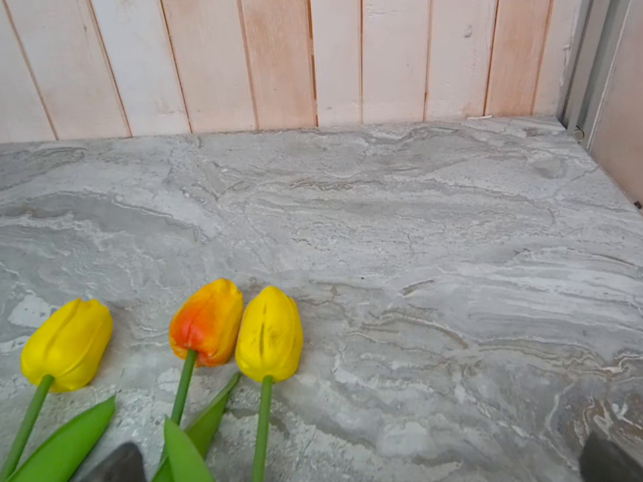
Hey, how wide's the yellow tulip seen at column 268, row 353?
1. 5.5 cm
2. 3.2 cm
2
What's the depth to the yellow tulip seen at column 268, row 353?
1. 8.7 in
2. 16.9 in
1
